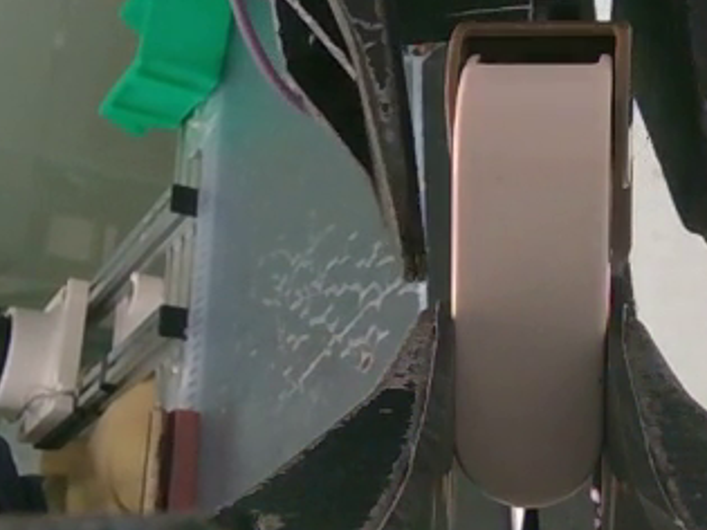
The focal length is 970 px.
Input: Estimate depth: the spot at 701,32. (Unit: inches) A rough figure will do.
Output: 7
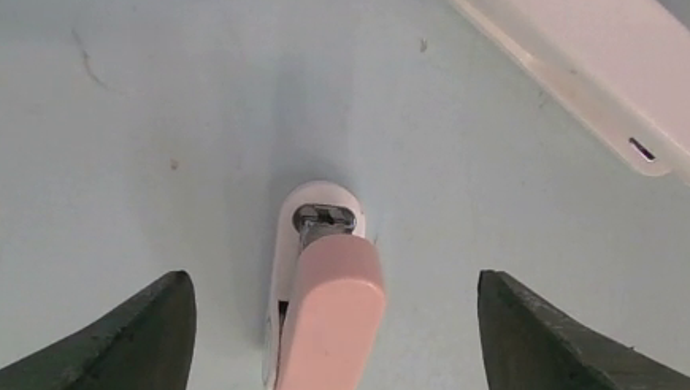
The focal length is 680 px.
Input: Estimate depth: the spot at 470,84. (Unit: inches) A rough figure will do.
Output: 9
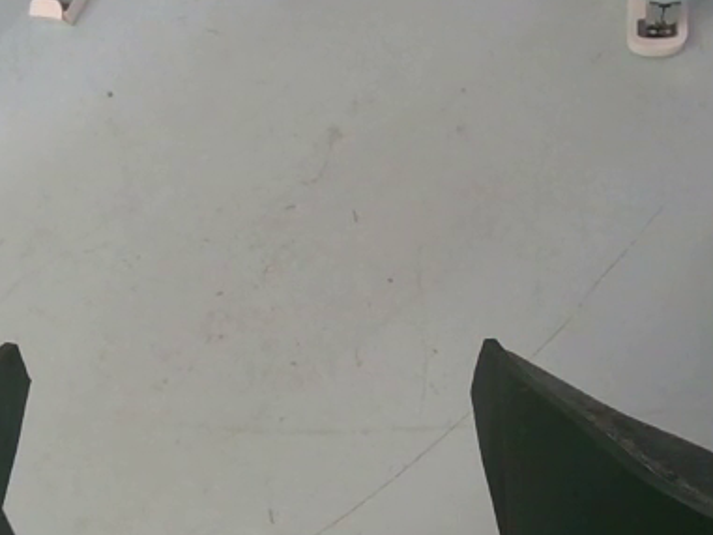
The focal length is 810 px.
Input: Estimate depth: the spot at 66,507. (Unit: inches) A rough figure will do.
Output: 16
